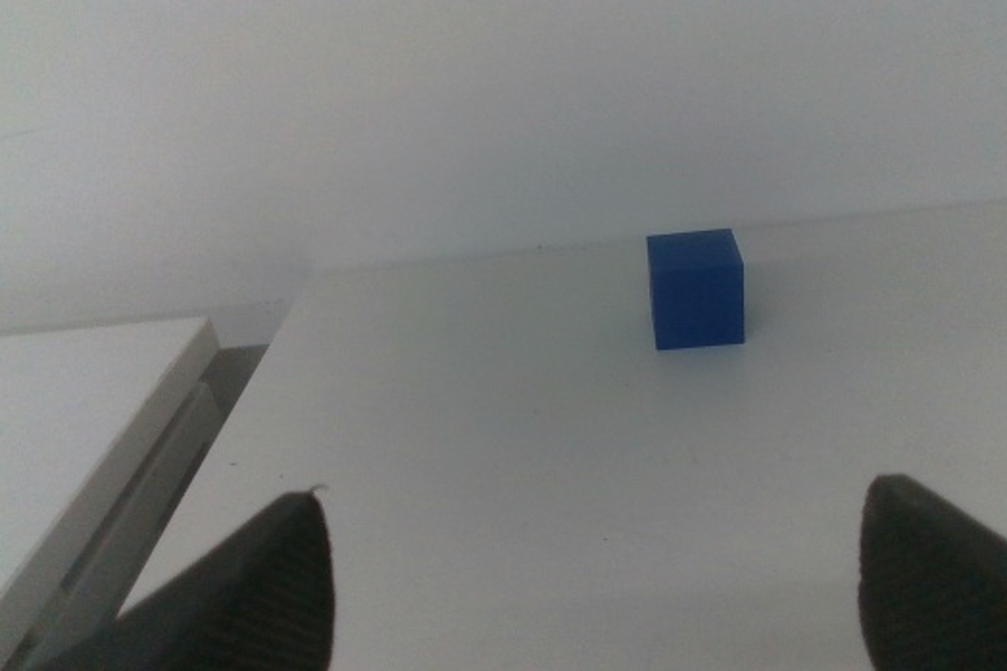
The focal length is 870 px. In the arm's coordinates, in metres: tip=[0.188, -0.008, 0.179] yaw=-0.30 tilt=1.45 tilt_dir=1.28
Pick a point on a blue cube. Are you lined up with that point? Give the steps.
Blue cube: pixel (692, 258)
Spot straight below the gripper: below the image
Offset right in the image: about 0.059 m
Offset up in the image: about 0.358 m
Image right, in the arm's axes = (cos(yaw), sin(yaw)) = (cos(-0.30), sin(-0.30)) = (0.955, -0.296)
Image up, in the arm's axes = (-sin(yaw), cos(yaw)) = (0.296, 0.955)
Move = offset right * image right + offset up * image up = 0.059 * (0.955, -0.296) + 0.358 * (0.296, 0.955) = (0.162, 0.324) m
New position = tip + move = (0.188, -0.008) + (0.162, 0.324) = (0.350, 0.316) m
Length of the move = sqrt(0.162^2 + 0.324^2) = 0.362 m
Lined up (within 0.02 m)? 0.362 >= 0.02, so no
